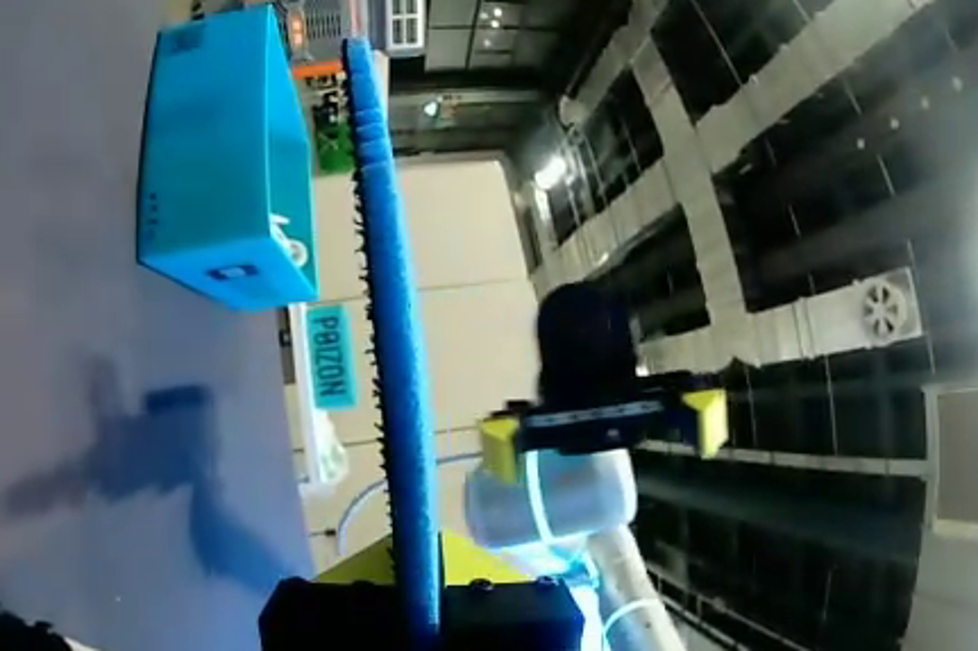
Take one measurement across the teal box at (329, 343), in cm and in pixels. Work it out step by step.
True size ≈ 40.9 cm
Edges: (325, 307), (338, 409)
Size in the image = √((338 - 325)² + (409 - 307)²) = 103 px
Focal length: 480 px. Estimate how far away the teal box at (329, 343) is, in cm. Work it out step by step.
Depth = focal length × true size / size in the image = 480 × 40.9 / 103 = 190.6 cm
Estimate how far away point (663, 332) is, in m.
5.70
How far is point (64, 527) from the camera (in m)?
0.23
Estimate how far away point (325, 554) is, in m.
2.06
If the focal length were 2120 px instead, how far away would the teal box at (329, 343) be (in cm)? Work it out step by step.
Depth = focal length × true size / size in the image = 2120 × 40.9 / 103 = 841.8 cm
